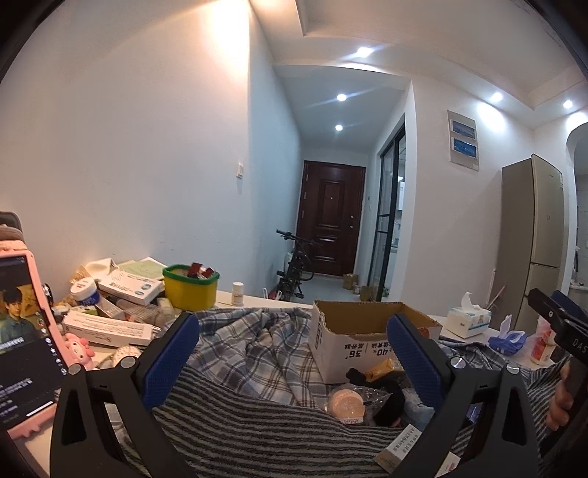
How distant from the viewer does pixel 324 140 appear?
144.81 inches

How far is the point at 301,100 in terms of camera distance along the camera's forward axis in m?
2.323

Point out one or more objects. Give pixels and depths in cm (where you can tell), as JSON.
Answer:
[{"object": "striped cloth", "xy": [257, 423], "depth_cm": 17.5}, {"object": "round wrapped cake", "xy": [346, 405], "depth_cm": 20.5}, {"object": "open cardboard box", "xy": [353, 331]}, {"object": "yellow tub", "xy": [191, 289], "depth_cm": 47.9}, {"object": "pink case", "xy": [50, 316]}, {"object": "plaid cloth", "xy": [254, 349], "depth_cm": 35.7}]

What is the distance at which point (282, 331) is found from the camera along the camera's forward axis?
0.425 m

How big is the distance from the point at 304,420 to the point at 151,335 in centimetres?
28.7

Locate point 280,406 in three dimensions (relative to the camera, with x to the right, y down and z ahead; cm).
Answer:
(-1.4, 17.0, 20.0)

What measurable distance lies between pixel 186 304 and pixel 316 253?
12.906 ft

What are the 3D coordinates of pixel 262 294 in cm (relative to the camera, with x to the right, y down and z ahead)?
(-34.4, 50.6, 244.5)

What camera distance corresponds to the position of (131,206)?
23.68 inches

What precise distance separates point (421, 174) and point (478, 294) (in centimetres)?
115.5

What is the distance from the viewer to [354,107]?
7.418 feet

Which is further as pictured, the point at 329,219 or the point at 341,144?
the point at 329,219

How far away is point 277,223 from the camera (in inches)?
108.05

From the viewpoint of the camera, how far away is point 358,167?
13.408 feet

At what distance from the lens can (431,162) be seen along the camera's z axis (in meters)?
1.444

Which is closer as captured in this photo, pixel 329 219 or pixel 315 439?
pixel 315 439

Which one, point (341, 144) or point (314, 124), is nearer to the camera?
point (314, 124)

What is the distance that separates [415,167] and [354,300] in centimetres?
208.8
